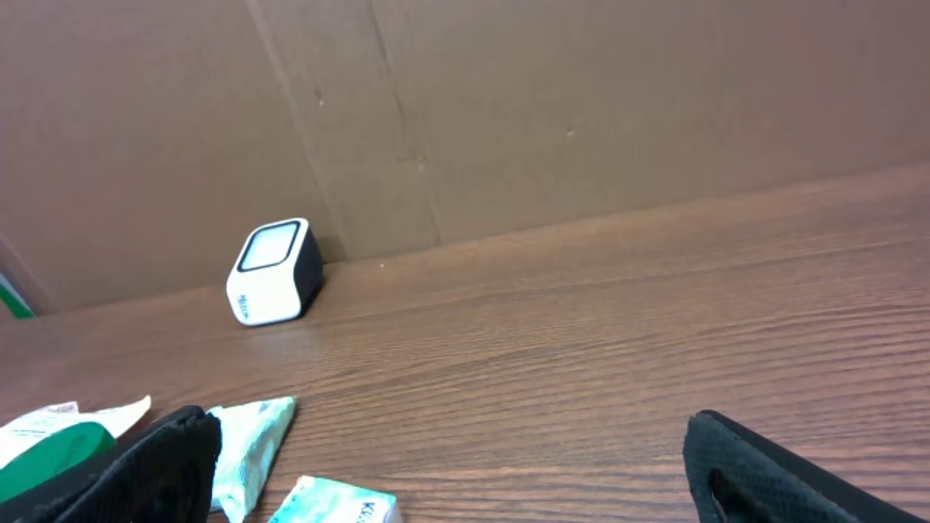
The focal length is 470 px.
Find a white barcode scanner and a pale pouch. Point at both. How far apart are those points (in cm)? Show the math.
White barcode scanner: at (276, 276), depth ≈ 54.9 cm
Pale pouch: at (253, 422), depth ≈ 37.6 cm
Gap across the image ≈ 12.0 cm
Depth gap = 54.9 - 37.6 = 17.3 cm
Straight-line distance = √(gap across the image² + depth gap²) = √(12.0² + 17.3²) = 21.1 cm
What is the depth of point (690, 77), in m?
0.518
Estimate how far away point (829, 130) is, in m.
0.520
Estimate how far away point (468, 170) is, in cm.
60.9
